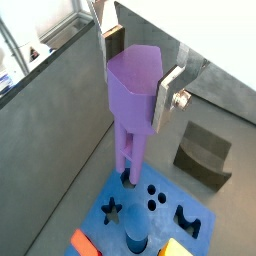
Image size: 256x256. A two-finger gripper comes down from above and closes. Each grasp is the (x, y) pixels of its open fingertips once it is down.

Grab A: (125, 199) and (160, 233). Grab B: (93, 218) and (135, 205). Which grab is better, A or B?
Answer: A

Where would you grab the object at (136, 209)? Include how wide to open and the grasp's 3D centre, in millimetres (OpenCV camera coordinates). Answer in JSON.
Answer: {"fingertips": [[118, 224], [155, 231]], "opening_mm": 60, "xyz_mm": [19, 122, 256]}

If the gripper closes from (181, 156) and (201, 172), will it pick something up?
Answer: No

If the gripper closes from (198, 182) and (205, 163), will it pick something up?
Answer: Yes

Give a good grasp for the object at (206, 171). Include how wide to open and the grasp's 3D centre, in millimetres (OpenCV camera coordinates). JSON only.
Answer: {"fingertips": [[198, 183], [205, 162]], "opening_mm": 51, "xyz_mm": [194, 82, 389]}

